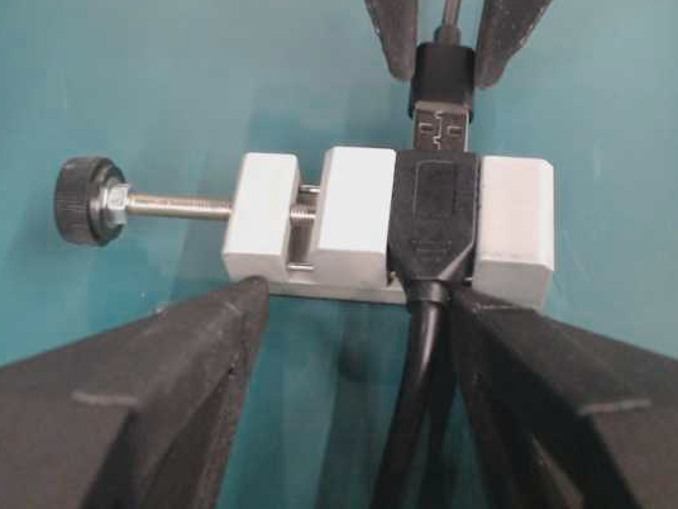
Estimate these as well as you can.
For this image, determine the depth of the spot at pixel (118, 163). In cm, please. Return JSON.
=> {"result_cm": 17.5}
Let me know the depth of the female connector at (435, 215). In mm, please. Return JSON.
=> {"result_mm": 154}
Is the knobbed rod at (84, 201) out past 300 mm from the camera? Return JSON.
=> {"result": false}
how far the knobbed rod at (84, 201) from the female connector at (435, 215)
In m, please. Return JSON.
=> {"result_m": 0.064}
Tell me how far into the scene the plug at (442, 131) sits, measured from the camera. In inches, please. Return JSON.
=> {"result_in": 6.4}
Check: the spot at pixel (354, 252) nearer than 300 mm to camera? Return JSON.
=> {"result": true}
